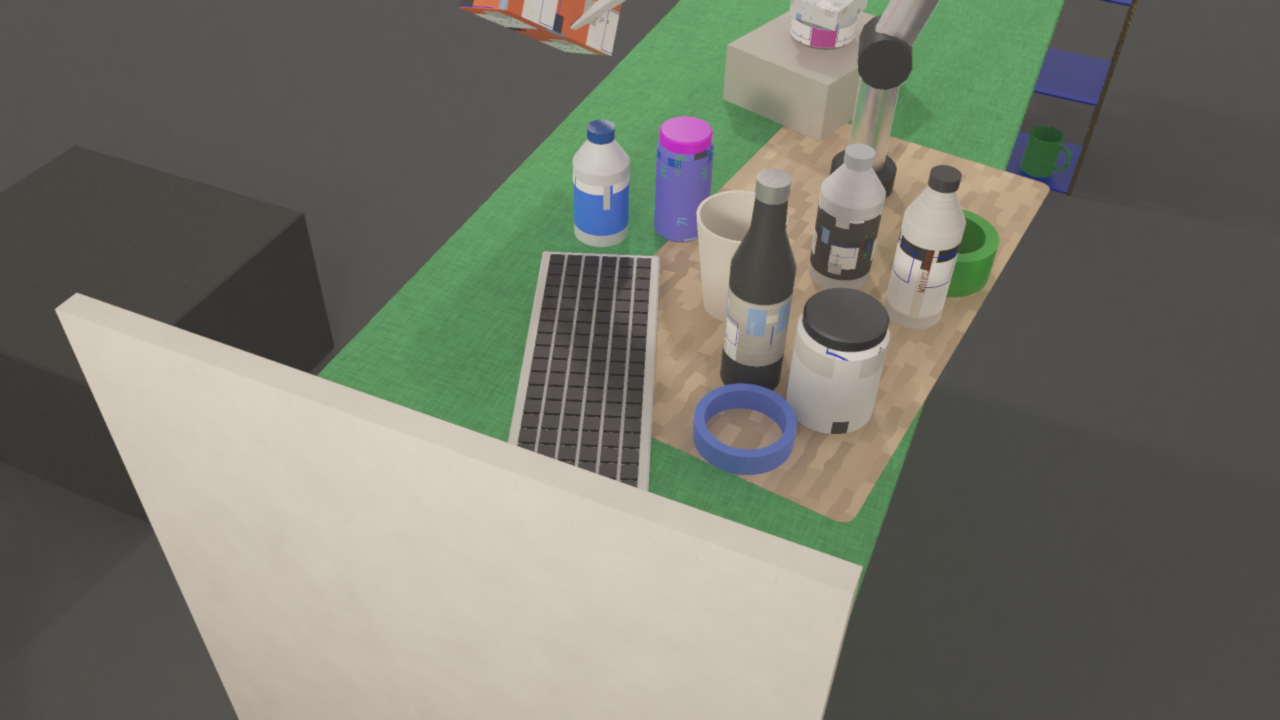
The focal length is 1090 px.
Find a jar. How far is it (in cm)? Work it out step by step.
Pixel: (837, 360)
Endpoints: (820, 431), (853, 289)
Size in pixels = √((853 − 820)² + (431 − 289)²) = 146 px
Physical size ≈ 13.5 cm
Distance = focal length × physical size ÷ size in pixels = 1090 × 13.5 ÷ 146 = 100.8 cm
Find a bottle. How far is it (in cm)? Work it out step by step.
Pixel: (760, 289)
Endpoints: (730, 274), (794, 282)
Size in pixels = √((794 − 730)² + (282 − 274)²) = 64 px
Physical size ≈ 5.8 cm
Distance = focal length × physical size ÷ size in pixels = 1090 × 5.8 ÷ 64 = 98.8 cm
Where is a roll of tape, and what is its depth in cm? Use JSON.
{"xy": [737, 456], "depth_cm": 96.8}
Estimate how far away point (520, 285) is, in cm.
117.9
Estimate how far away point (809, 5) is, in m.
1.39
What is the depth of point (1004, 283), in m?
2.54
